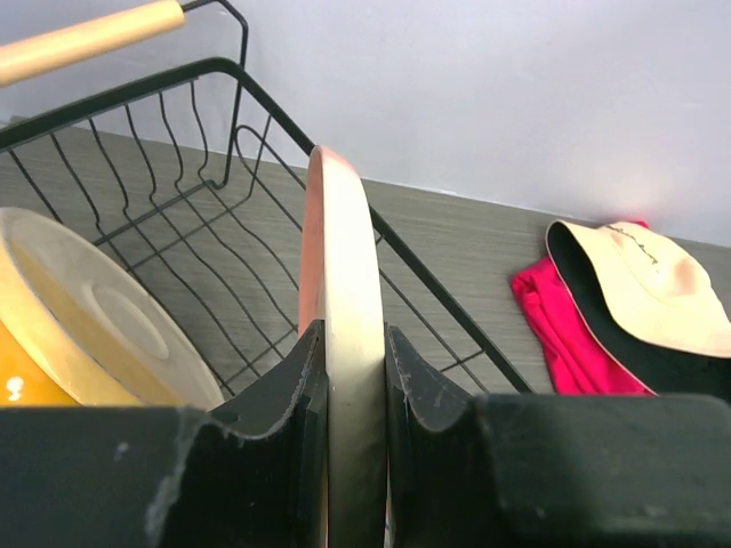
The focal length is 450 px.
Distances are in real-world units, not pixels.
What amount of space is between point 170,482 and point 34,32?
0.437 meters

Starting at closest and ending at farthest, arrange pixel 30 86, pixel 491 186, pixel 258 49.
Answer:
pixel 258 49 → pixel 30 86 → pixel 491 186

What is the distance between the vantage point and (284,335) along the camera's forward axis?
424mm

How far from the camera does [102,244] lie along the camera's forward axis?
1.346 ft

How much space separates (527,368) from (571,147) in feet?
0.816

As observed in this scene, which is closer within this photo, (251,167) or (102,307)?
(102,307)

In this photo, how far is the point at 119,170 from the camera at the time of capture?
44.1 centimetres

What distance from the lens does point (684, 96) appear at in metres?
0.417

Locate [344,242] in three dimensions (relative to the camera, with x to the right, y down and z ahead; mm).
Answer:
(-6, -9, 119)

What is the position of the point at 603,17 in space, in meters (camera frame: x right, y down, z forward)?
(0.182, -0.199, 0.341)

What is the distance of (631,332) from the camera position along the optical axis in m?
0.528

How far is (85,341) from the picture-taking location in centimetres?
22.6

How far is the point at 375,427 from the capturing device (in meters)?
0.100

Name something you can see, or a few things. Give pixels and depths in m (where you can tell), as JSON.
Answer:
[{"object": "round pink plate", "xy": [343, 285], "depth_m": 0.112}, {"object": "cream-and-black cap", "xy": [640, 297], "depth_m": 0.544}, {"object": "black wire dish rack", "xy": [171, 206]}]

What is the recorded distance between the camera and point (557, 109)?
16.97 inches

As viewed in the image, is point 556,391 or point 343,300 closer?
point 343,300

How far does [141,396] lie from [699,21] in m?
0.471

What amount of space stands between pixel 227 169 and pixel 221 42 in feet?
0.438
